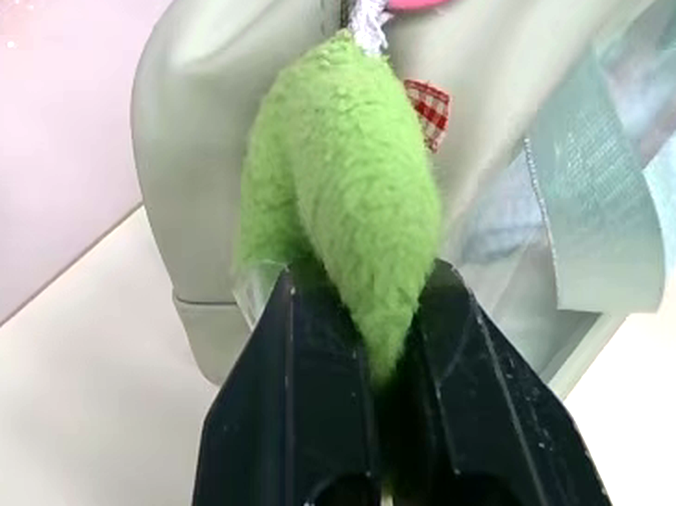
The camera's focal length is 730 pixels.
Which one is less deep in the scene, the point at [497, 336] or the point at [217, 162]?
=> the point at [497, 336]
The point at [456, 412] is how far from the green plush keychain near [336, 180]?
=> 2.5 cm
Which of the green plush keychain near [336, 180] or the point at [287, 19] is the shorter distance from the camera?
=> the green plush keychain near [336, 180]
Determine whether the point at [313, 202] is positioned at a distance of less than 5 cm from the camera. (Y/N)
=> N
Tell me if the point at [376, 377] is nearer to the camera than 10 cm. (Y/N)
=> Y
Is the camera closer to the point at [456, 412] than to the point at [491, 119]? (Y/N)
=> Y
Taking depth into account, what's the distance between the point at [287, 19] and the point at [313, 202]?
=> 3.8 cm
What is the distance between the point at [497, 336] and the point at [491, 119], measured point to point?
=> 3.8 cm
